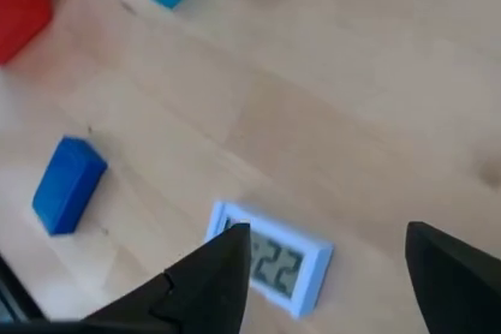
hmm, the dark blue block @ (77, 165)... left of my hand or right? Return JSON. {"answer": "left"}
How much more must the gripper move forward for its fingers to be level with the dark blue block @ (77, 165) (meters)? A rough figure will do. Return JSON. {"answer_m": 0.15}
